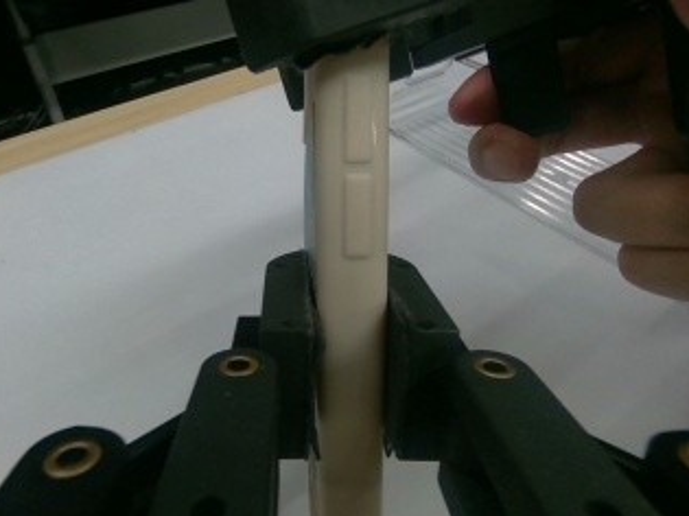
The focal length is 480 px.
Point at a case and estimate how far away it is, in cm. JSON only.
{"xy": [353, 219], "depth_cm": 8.4}
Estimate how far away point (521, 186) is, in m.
0.314
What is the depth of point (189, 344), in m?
0.227
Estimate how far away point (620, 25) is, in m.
0.152
